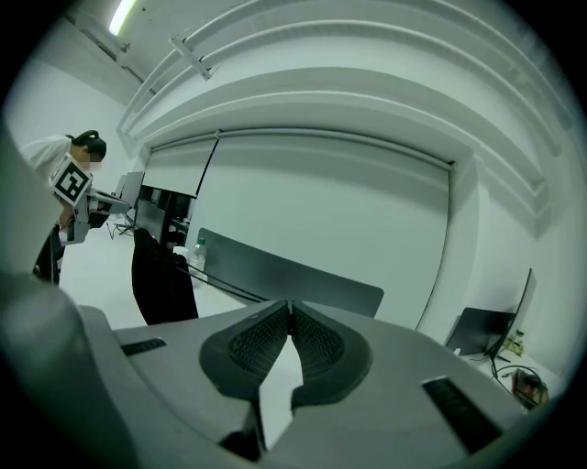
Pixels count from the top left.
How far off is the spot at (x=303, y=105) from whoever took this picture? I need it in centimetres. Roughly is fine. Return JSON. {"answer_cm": 61}
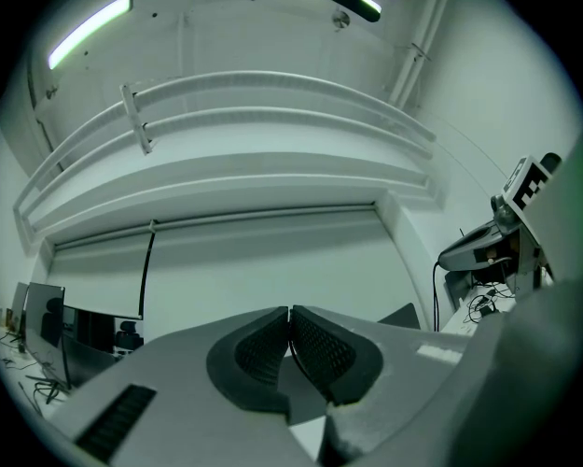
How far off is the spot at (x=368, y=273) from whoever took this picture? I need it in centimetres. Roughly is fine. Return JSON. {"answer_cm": 81}
